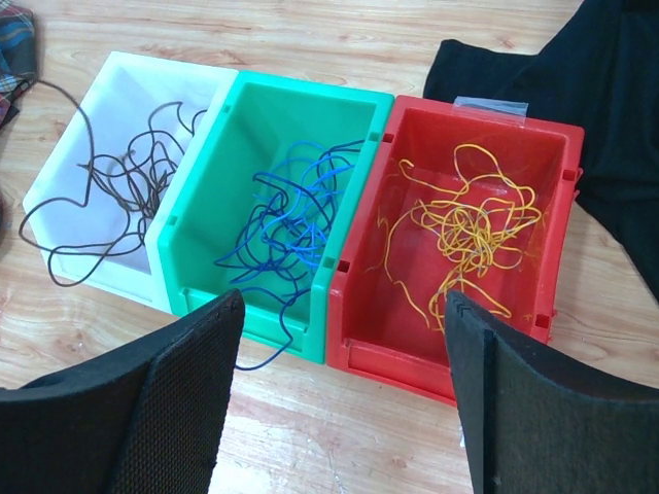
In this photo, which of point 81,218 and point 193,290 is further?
point 81,218

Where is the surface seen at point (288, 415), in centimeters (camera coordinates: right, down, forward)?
(-2.8, 11.9, 31.6)

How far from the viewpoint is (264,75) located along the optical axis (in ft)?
1.05

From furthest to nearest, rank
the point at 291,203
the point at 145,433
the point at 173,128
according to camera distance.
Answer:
the point at 173,128 > the point at 291,203 > the point at 145,433

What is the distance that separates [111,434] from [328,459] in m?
0.26

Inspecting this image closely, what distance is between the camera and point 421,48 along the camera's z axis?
1.301ft

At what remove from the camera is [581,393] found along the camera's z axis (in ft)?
0.20

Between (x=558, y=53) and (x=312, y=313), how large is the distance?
0.728 feet

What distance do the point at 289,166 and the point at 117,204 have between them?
0.15 metres

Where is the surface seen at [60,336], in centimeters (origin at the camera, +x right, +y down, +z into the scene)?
(-22.3, 7.4, 38.3)

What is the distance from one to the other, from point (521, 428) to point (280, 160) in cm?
33.7

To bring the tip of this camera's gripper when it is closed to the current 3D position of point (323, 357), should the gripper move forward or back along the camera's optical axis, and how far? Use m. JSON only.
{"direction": "forward", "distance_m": 0.141}

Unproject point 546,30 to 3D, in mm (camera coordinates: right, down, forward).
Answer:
(191, -191, 373)

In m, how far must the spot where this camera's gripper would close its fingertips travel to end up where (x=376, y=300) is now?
0.18

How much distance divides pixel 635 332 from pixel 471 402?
241 millimetres

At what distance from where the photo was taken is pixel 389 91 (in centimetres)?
38.9

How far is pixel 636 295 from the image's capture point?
286 mm

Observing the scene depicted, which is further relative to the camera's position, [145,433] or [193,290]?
[193,290]

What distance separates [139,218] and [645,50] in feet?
1.30

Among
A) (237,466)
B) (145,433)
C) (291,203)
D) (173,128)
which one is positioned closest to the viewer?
(145,433)

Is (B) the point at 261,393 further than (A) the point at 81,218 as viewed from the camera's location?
No

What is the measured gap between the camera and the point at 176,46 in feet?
1.54

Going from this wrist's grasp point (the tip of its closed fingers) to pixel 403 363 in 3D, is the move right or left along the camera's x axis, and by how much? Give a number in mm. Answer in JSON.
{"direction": "right", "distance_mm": 40}

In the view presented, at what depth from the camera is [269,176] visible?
37.9 centimetres

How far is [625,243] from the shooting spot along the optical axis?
0.29 meters

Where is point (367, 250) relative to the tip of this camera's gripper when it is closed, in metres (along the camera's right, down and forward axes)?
(0.019, -0.016, 0.129)

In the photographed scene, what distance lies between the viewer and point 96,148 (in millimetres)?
365
